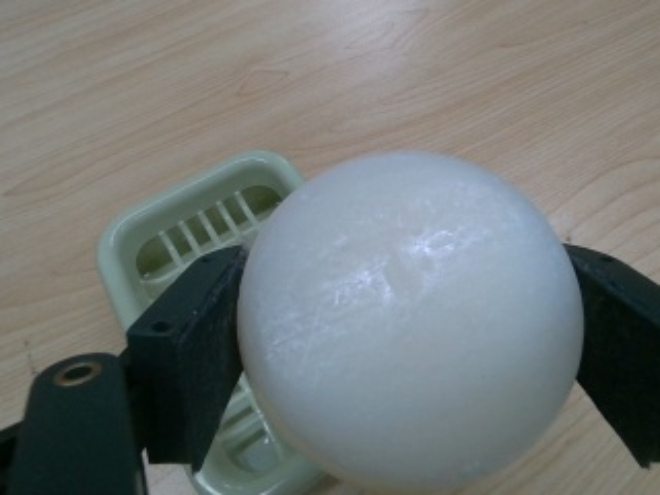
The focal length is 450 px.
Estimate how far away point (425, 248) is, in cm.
7.2
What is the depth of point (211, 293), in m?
0.077
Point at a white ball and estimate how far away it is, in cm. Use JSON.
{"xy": [411, 304], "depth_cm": 7.0}
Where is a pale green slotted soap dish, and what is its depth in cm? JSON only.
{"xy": [205, 217], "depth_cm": 18.8}
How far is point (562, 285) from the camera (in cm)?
7.6
